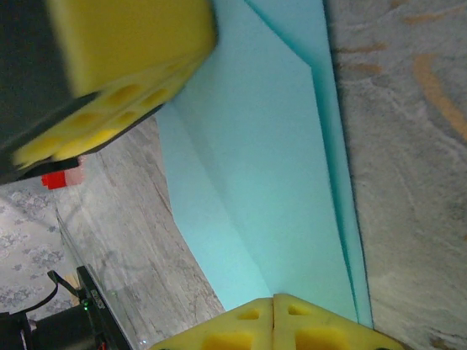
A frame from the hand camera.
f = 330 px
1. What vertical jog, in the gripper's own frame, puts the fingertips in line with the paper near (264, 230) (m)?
0.022 metres up
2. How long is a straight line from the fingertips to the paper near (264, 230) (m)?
0.024 metres
